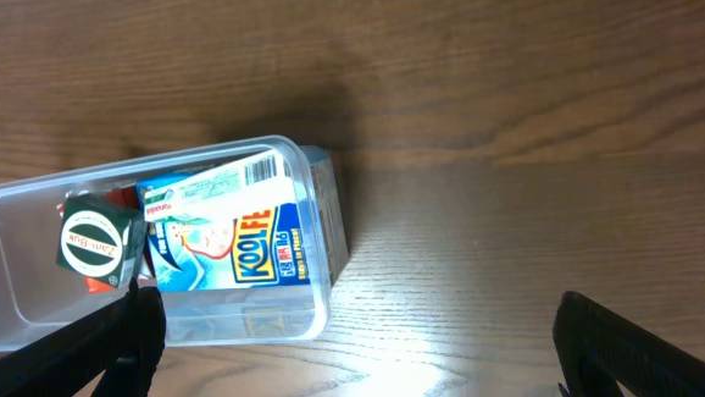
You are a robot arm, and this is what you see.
Question: distance left right from fingers to the container at (33, 298)?
A. right by 11.9 in
B. left by 11.9 in
Answer: B

Question: how far forward must the claw go to be level with the dark green Zam-Buk box at (103, 226)
A. 7.9 in
B. 17.3 in
Answer: A

Question: Tell me whether the dark green Zam-Buk box at (103, 226) sits left of the fingers.
A. No
B. Yes
Answer: B

Question: Moving forward 5.6 in along where it's aimed, does the hand stay short of the container at (33, 298)?
A. Yes
B. No
Answer: A

